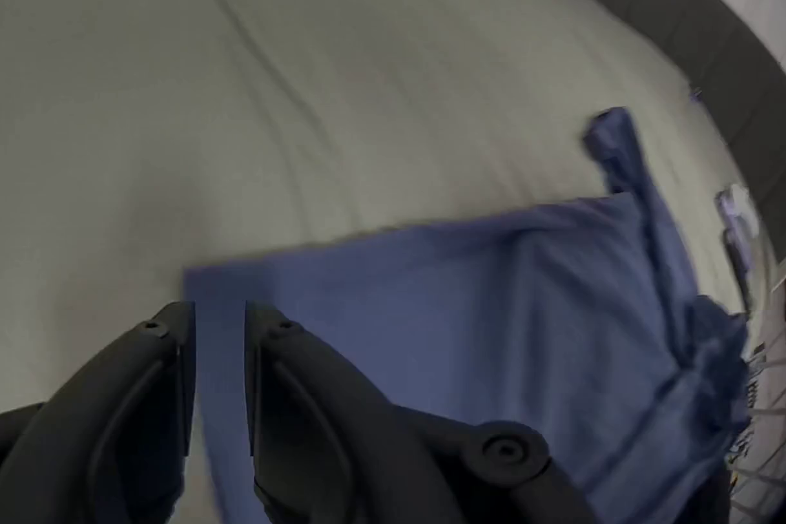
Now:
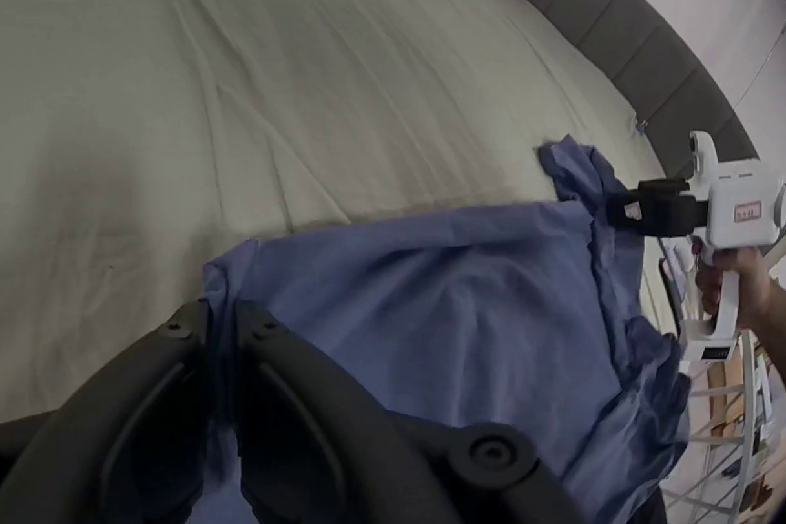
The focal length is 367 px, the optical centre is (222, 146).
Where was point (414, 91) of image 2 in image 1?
[474, 116]
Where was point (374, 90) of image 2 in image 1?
[439, 124]
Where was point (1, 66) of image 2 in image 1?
[114, 151]
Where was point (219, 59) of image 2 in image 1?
[303, 119]
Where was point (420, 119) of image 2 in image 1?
[482, 144]
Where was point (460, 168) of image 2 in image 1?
[521, 185]
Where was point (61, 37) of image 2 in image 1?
[161, 117]
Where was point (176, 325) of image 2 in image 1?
on the gripper
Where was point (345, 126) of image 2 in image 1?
[418, 165]
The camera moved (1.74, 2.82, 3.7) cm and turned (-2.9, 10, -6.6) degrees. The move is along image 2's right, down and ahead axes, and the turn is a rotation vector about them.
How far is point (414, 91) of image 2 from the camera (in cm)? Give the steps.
Match in image 1: (474, 116)
Lens distortion: too large to triangulate
Depth ≈ 28.5 cm
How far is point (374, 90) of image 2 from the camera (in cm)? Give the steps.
Match in image 1: (439, 124)
Lens distortion: too large to triangulate
Depth ≈ 26.7 cm
